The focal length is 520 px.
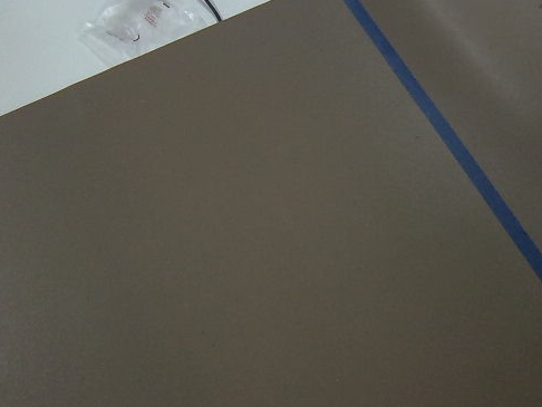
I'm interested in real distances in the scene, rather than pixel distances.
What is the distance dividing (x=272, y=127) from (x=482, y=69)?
0.157 meters

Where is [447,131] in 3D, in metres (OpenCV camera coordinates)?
(0.122, -0.050, 0.351)

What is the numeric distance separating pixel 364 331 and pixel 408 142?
134mm

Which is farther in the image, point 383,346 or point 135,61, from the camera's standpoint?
point 135,61

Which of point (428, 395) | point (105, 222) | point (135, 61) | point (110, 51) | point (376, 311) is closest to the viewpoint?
point (428, 395)

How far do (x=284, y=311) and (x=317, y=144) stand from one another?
0.121 meters

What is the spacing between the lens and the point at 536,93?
351 mm

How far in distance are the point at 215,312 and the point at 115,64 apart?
353 millimetres

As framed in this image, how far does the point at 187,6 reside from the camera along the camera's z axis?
1.943 feet

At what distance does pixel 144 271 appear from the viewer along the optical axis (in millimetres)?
348

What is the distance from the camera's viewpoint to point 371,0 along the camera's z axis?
0.412 metres

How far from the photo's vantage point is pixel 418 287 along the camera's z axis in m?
0.310

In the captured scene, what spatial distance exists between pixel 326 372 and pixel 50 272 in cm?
19.8

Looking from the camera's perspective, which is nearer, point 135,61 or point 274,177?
point 274,177

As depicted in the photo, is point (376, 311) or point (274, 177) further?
point (274, 177)

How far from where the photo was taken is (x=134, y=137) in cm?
39.6

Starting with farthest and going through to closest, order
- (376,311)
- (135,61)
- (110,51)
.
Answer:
(110,51) → (135,61) → (376,311)

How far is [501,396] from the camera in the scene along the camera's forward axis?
276mm

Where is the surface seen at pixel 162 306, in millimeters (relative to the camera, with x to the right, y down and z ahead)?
(-69, 66, 335)

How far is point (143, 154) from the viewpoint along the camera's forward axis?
38.8 cm

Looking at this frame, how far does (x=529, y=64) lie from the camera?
36.2cm

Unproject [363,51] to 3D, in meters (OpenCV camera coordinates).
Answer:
(0.070, -0.116, 0.392)

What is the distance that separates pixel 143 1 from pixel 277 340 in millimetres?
455
